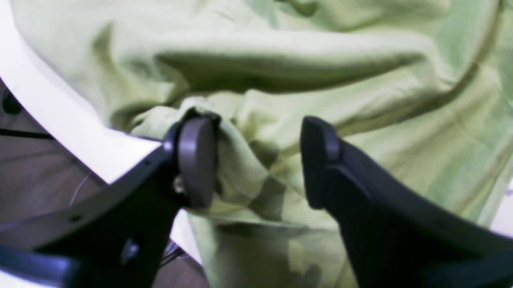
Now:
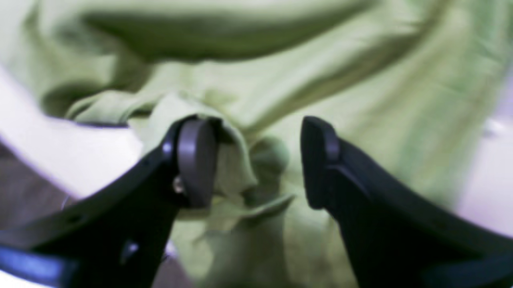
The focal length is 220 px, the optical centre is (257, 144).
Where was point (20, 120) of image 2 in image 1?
[77, 118]
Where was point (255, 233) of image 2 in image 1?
[284, 259]
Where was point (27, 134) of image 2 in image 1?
[80, 131]
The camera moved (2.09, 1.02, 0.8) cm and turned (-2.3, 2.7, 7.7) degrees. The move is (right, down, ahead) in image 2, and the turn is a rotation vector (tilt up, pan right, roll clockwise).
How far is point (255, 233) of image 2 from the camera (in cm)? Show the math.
In image 1: (284, 259)
Lens distortion: small
With the camera's turn undone = (284, 259) rotated by (2.3, -2.7, -7.7) degrees = (287, 244)
Parallax in x = 287 − 255 = 32 px
Pixels from centre = 287 − 257 = 30 px
Depth = (focal length × move right − pixels from centre × move ahead) / parallax = (220 × 2.09 − 30 × 0.8) / 32 = (459.8 − 24) / 32 = 435.8 / 32 = 13.6 cm
